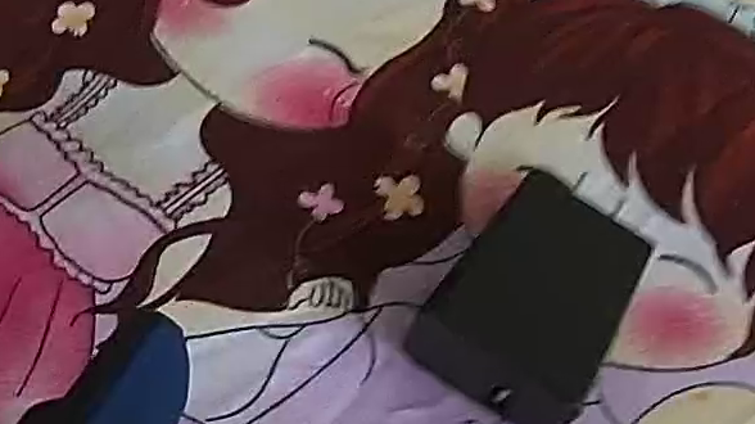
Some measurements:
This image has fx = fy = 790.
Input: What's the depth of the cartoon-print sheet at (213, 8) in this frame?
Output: 22.5 cm
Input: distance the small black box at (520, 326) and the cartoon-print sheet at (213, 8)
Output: 13.1 cm
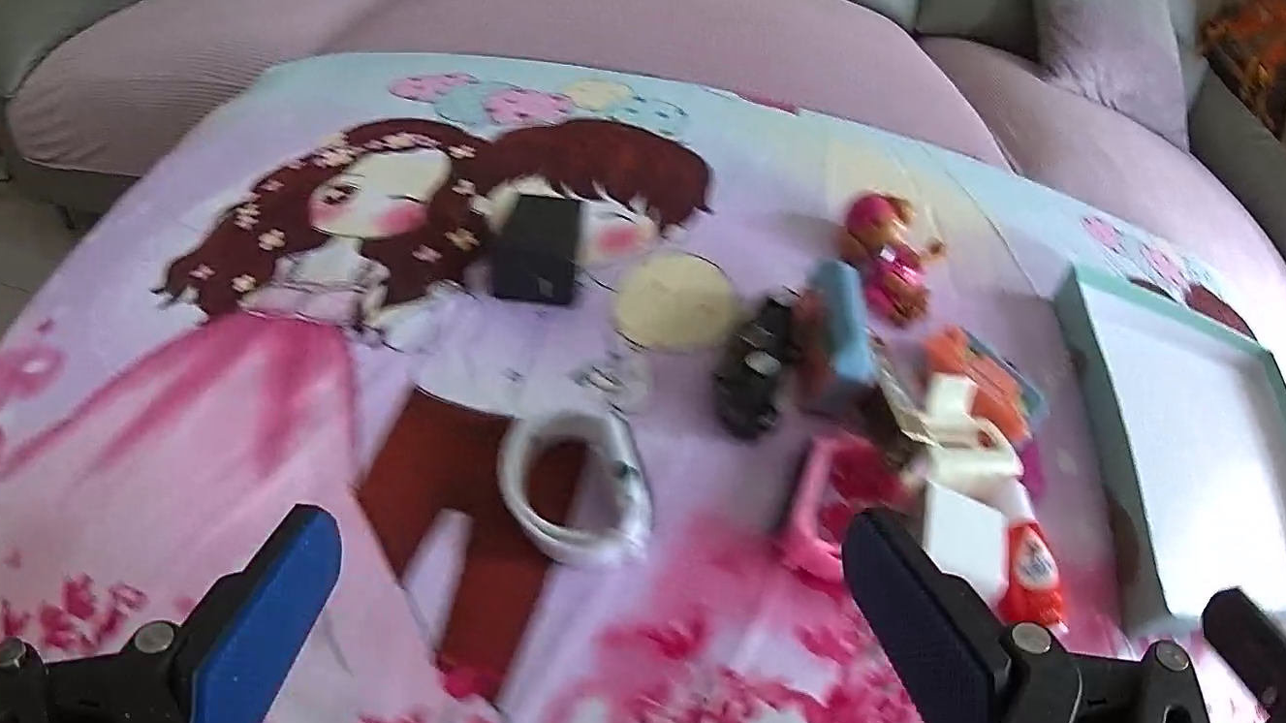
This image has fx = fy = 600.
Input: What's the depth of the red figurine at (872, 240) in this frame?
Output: 30.0 cm
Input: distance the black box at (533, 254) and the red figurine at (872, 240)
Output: 18.5 cm
